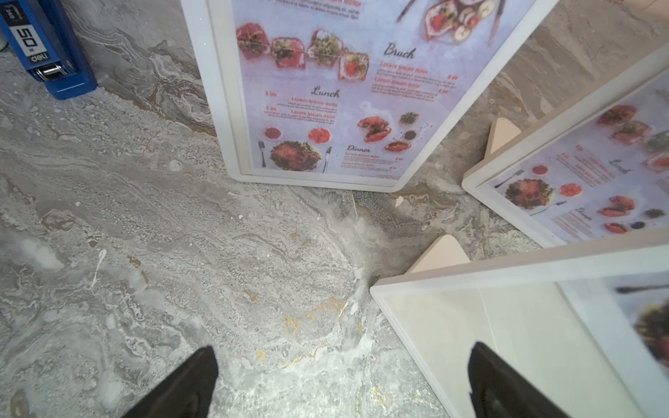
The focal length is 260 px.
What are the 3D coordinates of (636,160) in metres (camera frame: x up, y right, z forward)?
(0.035, 0.231, 0.191)

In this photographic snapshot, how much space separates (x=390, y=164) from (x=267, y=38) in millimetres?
131

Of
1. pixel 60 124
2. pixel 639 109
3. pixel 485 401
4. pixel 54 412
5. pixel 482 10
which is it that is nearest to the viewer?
pixel 485 401

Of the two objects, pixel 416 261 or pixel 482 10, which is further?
pixel 416 261

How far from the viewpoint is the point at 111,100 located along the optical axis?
0.23 metres

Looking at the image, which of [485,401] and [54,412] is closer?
[485,401]

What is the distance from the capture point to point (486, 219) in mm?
287

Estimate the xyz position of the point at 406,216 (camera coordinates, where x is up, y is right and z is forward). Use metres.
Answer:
(-0.008, 0.076, 0.268)

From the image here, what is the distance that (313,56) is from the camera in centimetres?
13.6

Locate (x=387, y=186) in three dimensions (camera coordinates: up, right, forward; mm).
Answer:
(21, 52, 252)

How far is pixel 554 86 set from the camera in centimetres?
33.8

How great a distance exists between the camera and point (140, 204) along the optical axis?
222 mm

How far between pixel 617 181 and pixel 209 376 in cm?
31.1

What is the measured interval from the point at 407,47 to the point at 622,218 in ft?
0.85

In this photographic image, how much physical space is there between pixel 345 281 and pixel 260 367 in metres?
0.10

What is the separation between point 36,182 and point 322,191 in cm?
22.7

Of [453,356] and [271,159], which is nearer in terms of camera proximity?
[271,159]

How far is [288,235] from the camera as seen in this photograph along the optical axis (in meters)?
0.24

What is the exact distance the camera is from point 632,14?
0.40 m

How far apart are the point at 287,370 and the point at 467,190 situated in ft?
0.81

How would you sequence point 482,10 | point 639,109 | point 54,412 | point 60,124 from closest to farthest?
point 482,10, point 639,109, point 54,412, point 60,124

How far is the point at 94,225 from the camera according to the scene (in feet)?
0.70

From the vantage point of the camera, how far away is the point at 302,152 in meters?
0.20
